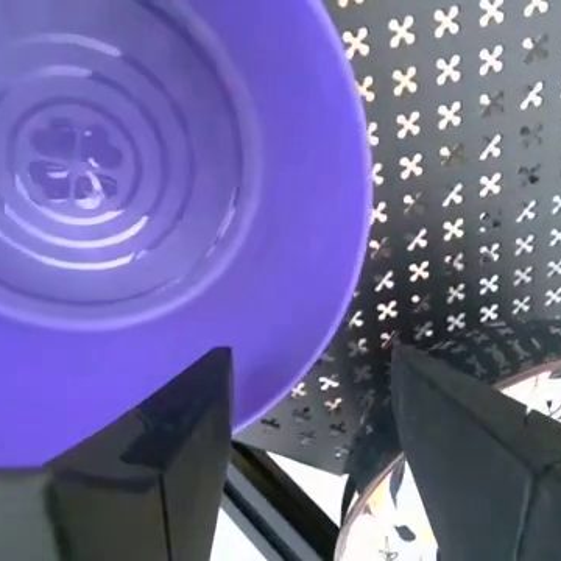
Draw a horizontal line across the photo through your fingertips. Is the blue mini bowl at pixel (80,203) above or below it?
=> Above.
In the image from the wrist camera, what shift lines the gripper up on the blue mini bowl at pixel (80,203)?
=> 61 mm to the left, 30 mm up.
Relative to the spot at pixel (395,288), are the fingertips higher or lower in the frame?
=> Lower.
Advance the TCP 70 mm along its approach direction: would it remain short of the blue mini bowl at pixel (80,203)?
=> No.
